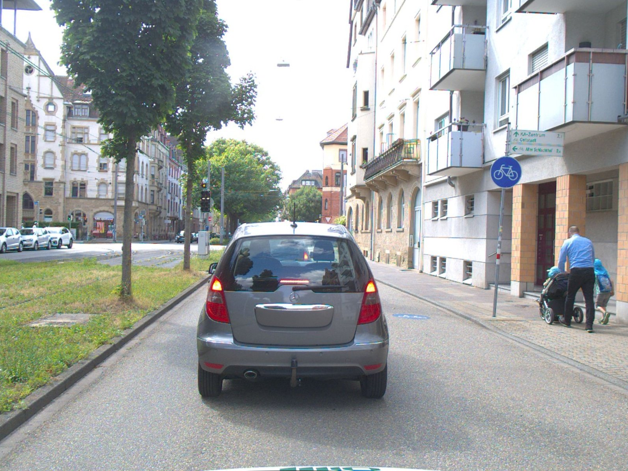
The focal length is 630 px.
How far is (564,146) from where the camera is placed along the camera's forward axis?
12254 millimetres

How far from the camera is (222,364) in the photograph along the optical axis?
17.7ft

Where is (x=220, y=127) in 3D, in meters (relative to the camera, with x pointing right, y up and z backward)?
(-3.04, 3.36, -20.58)

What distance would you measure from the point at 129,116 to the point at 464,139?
1152 cm

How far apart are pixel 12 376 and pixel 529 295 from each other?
526 inches

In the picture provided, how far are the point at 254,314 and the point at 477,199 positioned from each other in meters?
15.9

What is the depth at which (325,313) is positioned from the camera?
5.47 metres

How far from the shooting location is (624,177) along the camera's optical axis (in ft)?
39.0

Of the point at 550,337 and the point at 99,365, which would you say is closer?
the point at 99,365

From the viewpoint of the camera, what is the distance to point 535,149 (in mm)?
12320

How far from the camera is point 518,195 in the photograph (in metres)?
16.9

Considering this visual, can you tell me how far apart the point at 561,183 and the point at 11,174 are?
43.2m

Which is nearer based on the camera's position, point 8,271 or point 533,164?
point 533,164

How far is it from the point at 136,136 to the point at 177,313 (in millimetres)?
3311

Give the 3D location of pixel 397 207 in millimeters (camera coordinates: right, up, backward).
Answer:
(4267, 1386, -32565)

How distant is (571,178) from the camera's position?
14.0m

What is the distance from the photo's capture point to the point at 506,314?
42.3 ft

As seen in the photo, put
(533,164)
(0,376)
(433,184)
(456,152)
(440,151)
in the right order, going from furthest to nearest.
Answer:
(433,184) → (440,151) → (456,152) → (533,164) → (0,376)

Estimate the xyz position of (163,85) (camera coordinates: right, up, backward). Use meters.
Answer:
(-2.86, 2.71, -11.94)

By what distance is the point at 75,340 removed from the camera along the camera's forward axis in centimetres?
798

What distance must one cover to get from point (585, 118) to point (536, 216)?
7.98 meters

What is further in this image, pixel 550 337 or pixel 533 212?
pixel 533 212

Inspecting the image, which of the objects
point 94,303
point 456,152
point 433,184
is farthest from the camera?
point 433,184
